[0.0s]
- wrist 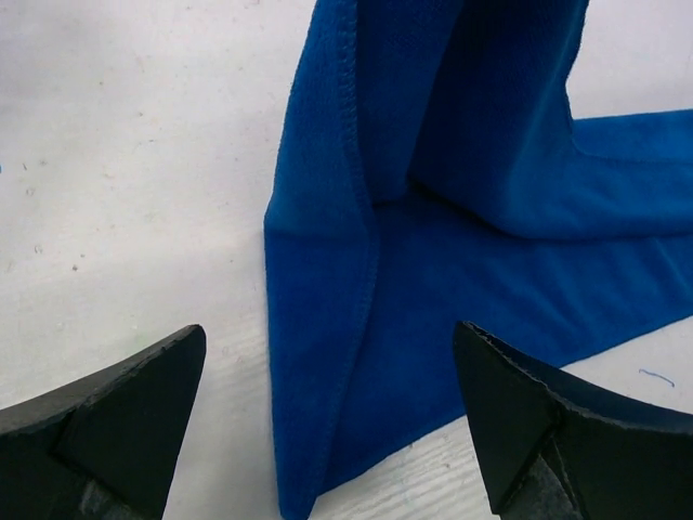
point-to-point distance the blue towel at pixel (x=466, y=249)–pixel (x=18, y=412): 20.3 cm
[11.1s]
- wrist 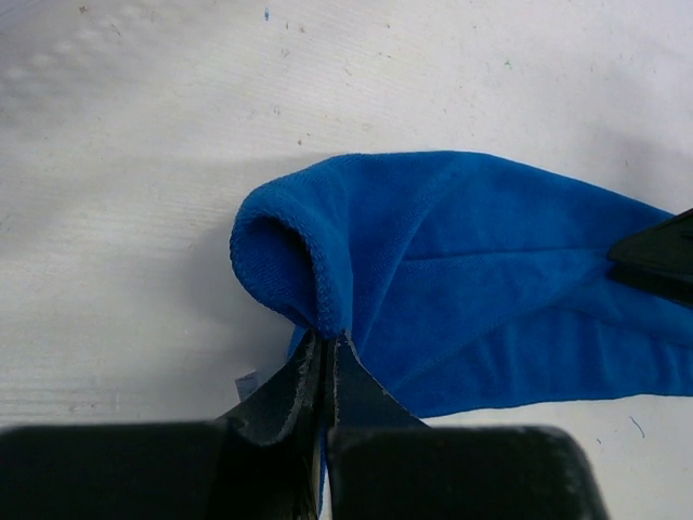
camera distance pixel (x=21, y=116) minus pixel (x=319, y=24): -5.6 cm
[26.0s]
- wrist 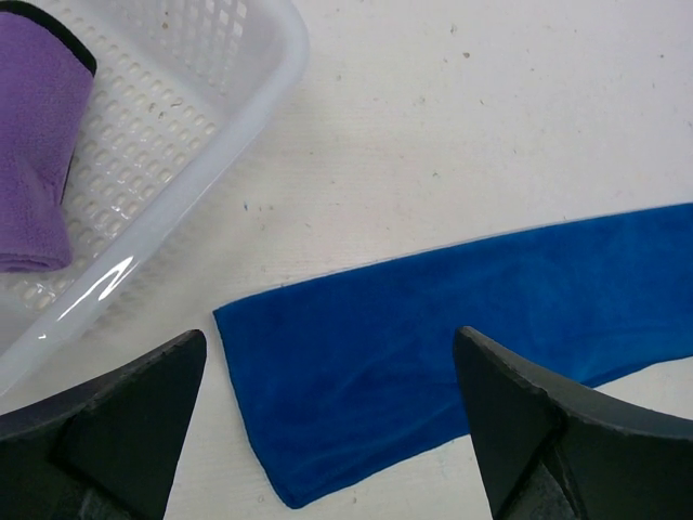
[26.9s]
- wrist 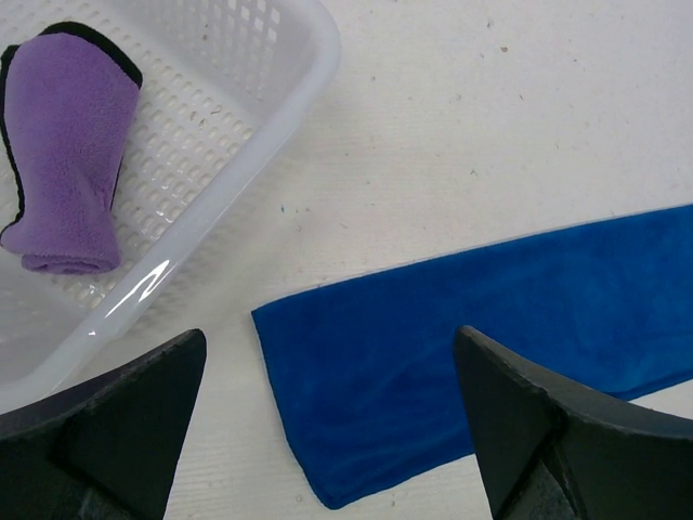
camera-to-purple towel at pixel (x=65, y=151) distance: 23.4 cm
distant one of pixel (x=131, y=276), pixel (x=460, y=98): Pixel (x=460, y=98)
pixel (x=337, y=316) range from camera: 30.4 cm
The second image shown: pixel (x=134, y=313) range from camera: 17.3 cm
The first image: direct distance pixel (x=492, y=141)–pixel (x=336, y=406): 13.7 cm
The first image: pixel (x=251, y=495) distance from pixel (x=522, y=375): 13.4 cm
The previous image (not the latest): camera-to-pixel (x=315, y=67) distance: 34.2 cm
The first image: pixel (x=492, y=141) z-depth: 18.6 cm
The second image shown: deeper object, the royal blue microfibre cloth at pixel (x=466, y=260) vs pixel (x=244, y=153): The royal blue microfibre cloth at pixel (x=466, y=260)
